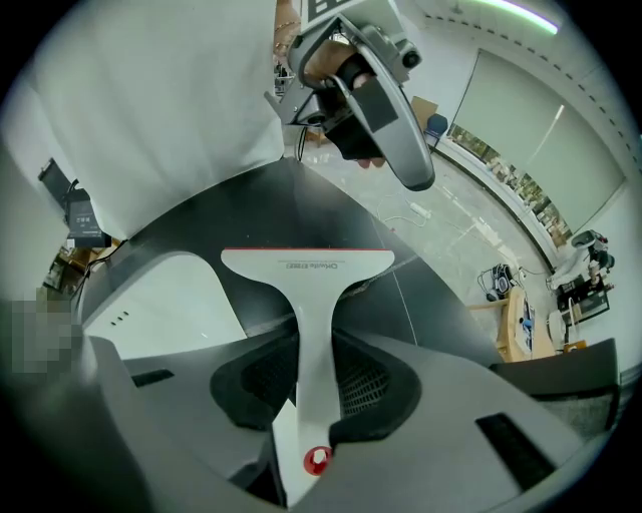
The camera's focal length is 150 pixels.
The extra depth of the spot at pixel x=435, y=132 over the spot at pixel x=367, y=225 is 75.0 inches.
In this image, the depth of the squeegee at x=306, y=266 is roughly 4.3 inches.
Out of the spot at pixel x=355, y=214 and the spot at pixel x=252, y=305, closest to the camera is the spot at pixel x=252, y=305.
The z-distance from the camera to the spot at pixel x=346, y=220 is 6.8 inches.
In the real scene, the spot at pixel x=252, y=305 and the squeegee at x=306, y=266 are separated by 2.4 inches, point to point.
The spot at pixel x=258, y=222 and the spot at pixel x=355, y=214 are 4.6 inches apart.
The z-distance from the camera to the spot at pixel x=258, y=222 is 6.5 inches.
